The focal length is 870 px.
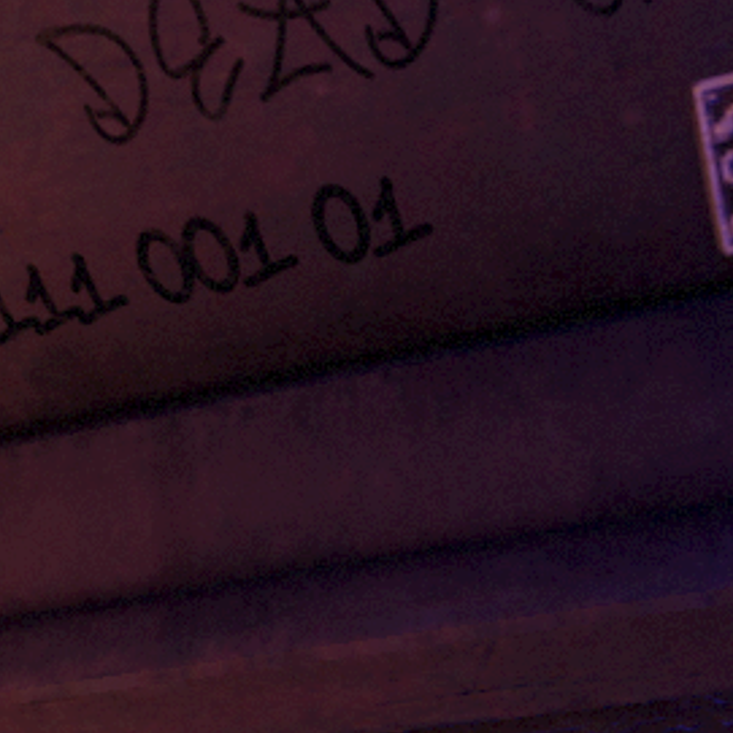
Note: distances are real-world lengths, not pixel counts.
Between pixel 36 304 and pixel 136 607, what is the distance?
112cm

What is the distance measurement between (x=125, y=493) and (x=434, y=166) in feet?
5.60

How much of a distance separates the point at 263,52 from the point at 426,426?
52.9 inches

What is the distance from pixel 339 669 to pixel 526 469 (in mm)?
854

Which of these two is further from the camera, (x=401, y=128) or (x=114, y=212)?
(x=114, y=212)

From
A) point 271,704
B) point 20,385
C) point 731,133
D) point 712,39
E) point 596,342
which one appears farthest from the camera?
point 20,385

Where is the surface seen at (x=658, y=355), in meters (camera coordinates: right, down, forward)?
(0.96, -0.04, 2.76)

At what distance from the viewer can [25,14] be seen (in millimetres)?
2574

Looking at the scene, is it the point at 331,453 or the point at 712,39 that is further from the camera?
the point at 331,453

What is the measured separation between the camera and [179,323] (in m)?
3.18

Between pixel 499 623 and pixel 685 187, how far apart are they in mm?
1444

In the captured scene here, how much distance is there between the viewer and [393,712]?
10.1 ft

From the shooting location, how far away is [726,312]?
2690 millimetres

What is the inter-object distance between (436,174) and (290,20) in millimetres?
635

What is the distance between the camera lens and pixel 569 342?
2.87 m

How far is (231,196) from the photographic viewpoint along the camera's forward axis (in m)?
2.83

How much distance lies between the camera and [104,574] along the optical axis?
11.3ft

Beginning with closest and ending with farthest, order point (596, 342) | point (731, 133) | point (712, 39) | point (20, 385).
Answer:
point (712, 39)
point (731, 133)
point (596, 342)
point (20, 385)

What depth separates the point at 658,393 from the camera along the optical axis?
2759 mm

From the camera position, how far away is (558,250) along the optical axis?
8.95 ft

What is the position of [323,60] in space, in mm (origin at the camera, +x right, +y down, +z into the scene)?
(-124, -912, 2484)

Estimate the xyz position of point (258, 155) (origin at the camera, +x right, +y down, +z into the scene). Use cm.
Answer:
(-33, -68, 272)
